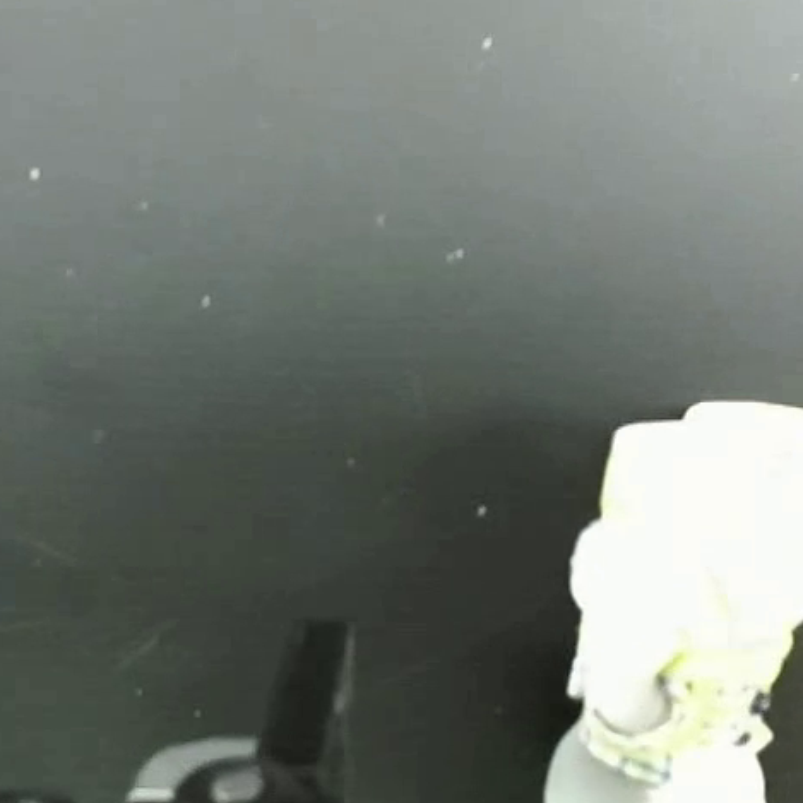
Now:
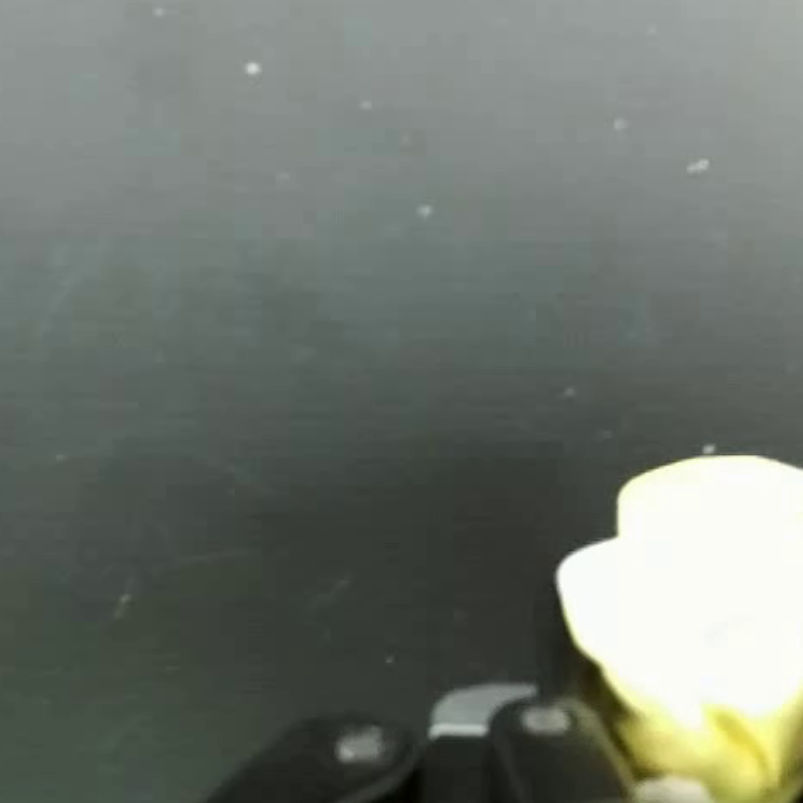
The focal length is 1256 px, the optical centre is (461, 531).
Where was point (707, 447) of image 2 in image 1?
[482, 508]
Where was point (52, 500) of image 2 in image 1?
out of view
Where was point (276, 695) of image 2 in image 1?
[94, 751]
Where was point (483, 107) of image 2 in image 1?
[253, 205]
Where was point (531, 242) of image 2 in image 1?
[306, 326]
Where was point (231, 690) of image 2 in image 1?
[51, 748]
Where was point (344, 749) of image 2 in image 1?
on the gripper
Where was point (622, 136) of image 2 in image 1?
[383, 229]
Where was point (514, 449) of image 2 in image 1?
[303, 515]
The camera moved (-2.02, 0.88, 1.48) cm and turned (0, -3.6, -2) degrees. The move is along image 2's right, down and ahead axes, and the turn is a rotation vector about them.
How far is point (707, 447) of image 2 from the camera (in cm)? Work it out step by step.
In image 1: (482, 508)
Lens distortion: small
Corrected for the turn = (482, 508) rotated by (0, 3.6, 2) degrees = (562, 510)
Shift in x = 562 - 707 = -145 px
Pixels from centre = 562 - 461 = 101 px
Depth = (focal length * move right - pixels from centre * move ahead) / shift = (1256 * (-2.02) - 101 * 1.48) / (-145) = (-2537.12 - 149.48) / (-145) = -2686.6 / (-145) = 18.5 cm
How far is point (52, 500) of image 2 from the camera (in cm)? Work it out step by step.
In image 1: out of view, so can't triangulate
Depth by eye ~ 19.0 cm
